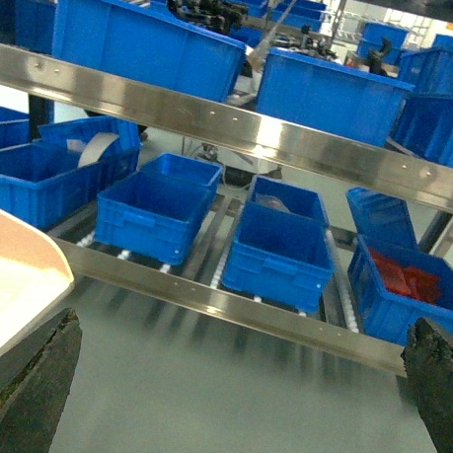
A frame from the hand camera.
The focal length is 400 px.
the blue crate @ x=350, y=103 width (real): 148 millimeters
the blue crate @ x=350, y=103 longest dimension: 321 millimeters
